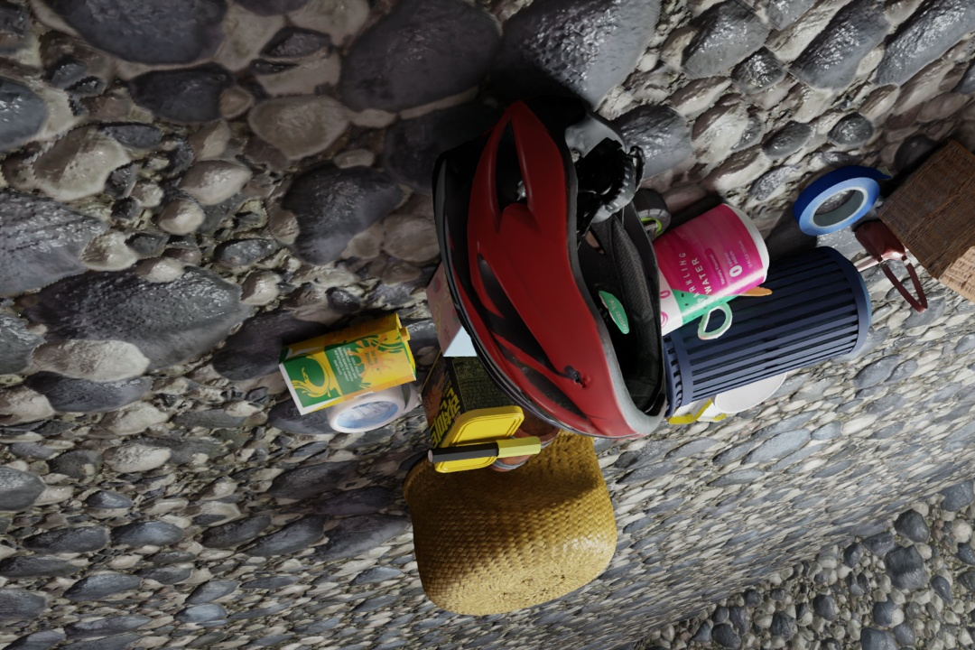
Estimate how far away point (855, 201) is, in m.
0.870
